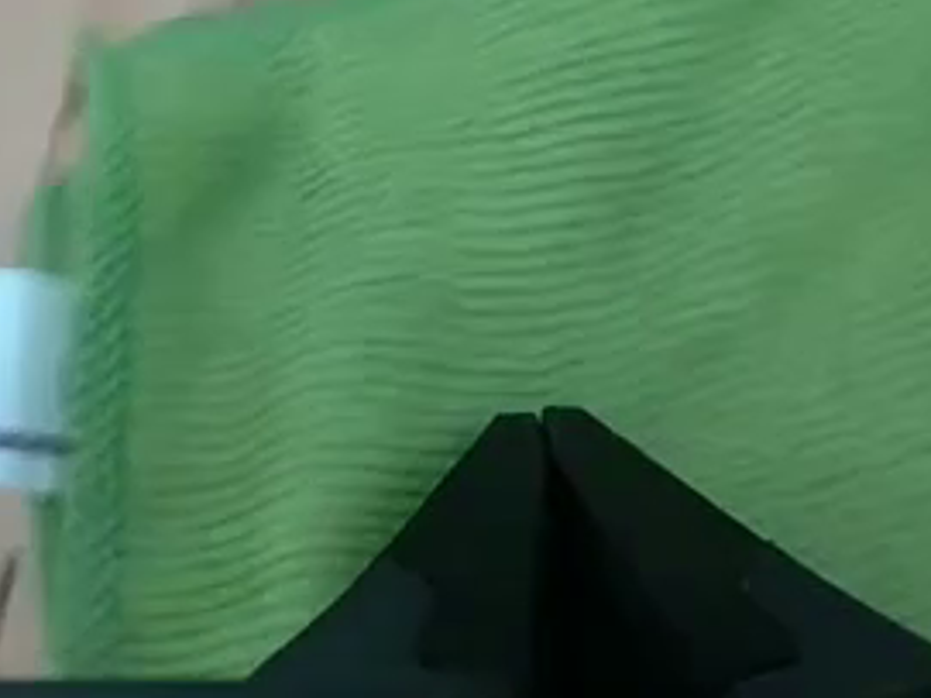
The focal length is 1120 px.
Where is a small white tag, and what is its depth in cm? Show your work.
Pixel: (1, 448)
Opposite edges: (0, 486), (27, 271)
Size in pixels = sqrt((27 - 0)^2 + (486 - 271)^2) = 217 px
Actual size ≈ 2.5 cm
Distance from the camera = focal length * actual size / size in pixels = 1120 * 2.5 / 217 = 12.9 cm
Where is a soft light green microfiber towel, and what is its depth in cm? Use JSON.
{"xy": [925, 153], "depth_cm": 11.8}
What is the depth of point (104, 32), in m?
0.18
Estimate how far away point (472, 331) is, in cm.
11.9
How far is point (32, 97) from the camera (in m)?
0.17
